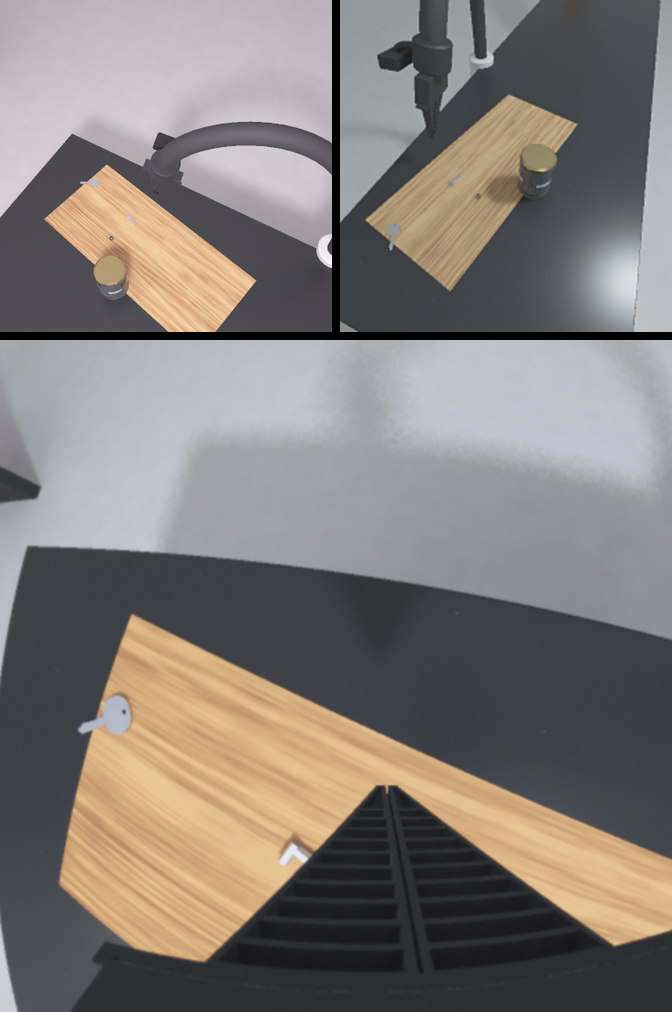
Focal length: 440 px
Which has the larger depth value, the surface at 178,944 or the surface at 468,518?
The surface at 468,518.
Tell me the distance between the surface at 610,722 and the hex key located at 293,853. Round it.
0.19 m.
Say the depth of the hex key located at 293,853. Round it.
0.24 m.
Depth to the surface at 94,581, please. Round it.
0.29 m.
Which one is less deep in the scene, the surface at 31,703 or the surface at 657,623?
The surface at 31,703.
